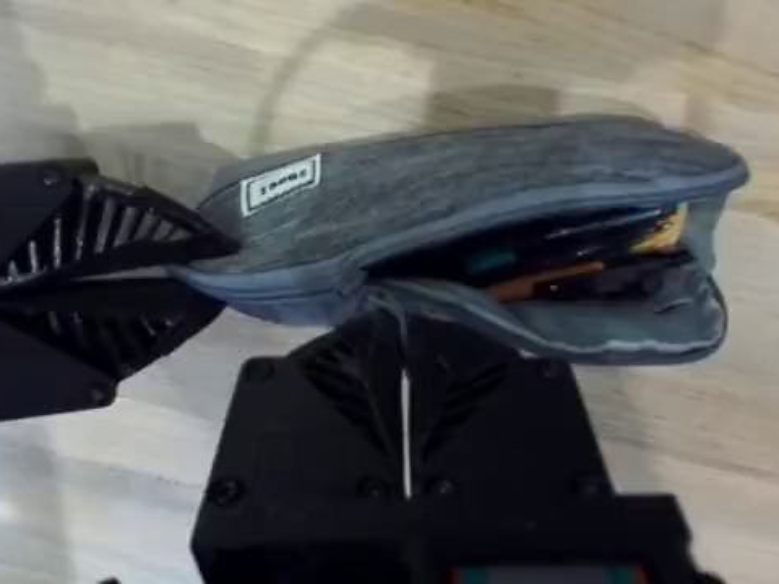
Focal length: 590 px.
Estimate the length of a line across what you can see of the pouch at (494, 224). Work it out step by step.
True span ≈ 22.2 cm
Opposite edges: (211, 187), (713, 254)
Span in pixels = √((713 − 211)² + (254 − 187)²) = 506 px
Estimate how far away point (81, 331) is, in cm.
21.0
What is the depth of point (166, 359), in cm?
32.3
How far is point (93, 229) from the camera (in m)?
0.204
